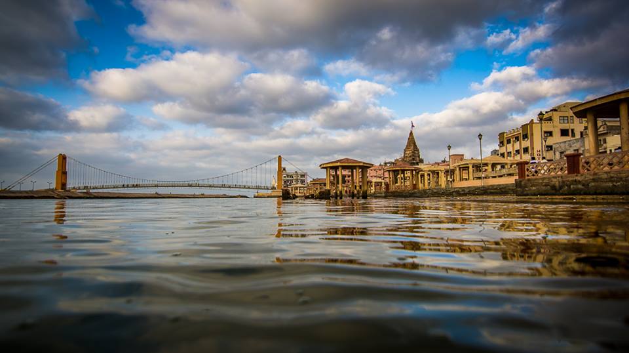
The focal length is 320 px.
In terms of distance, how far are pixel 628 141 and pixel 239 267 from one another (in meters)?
15.3

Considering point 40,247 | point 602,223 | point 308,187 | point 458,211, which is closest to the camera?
point 40,247

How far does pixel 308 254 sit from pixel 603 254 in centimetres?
172

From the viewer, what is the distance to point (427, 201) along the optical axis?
15984 millimetres

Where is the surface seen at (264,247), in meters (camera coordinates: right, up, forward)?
(-0.36, -0.52, 2.29)

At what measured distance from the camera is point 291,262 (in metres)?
1.75

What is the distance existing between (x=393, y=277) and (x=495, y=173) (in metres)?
37.4

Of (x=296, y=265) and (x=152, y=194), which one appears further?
(x=152, y=194)

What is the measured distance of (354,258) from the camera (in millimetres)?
1927

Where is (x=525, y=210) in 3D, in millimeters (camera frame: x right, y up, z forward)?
(4303, -689, 6445)

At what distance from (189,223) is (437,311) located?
164 inches

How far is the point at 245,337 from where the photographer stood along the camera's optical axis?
0.82 m

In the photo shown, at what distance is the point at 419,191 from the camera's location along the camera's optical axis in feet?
95.5

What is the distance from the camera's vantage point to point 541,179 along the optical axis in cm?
1262

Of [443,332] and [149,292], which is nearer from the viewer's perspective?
[443,332]

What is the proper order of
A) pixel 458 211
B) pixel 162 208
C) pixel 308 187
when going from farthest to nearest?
pixel 308 187 > pixel 162 208 > pixel 458 211

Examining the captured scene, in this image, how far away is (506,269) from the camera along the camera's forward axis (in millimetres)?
1524

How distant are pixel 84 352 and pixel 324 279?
34.9 inches

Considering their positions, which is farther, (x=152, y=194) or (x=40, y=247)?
(x=152, y=194)

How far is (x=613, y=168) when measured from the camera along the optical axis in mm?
10273

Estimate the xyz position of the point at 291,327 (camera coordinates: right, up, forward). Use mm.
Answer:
(-63, -419, 880)

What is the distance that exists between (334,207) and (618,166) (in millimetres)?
9331

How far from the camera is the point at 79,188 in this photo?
6216 centimetres
